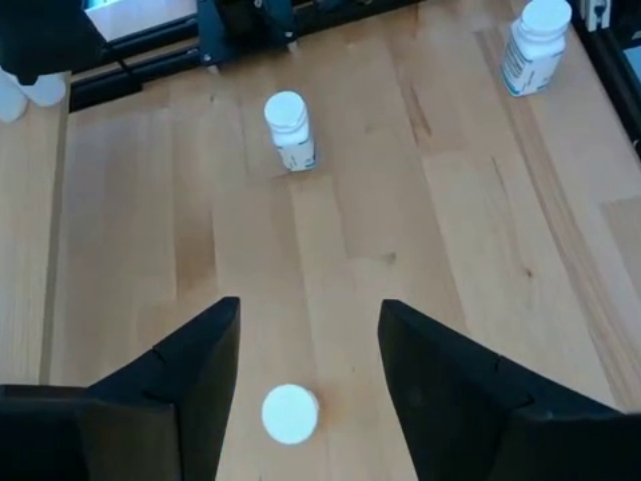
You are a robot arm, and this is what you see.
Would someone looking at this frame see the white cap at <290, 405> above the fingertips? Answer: no
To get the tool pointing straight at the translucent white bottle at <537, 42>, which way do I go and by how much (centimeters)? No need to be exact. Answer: 23 cm to the right / 10 cm up
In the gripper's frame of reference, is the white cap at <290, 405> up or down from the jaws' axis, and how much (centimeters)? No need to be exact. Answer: 18 cm down
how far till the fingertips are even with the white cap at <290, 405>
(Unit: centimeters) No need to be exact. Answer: approx. 18 cm
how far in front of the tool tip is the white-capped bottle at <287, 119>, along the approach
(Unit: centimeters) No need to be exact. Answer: approx. 33 cm
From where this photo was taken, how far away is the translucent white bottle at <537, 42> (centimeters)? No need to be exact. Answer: approx. 39 cm
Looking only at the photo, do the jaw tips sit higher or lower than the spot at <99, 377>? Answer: higher
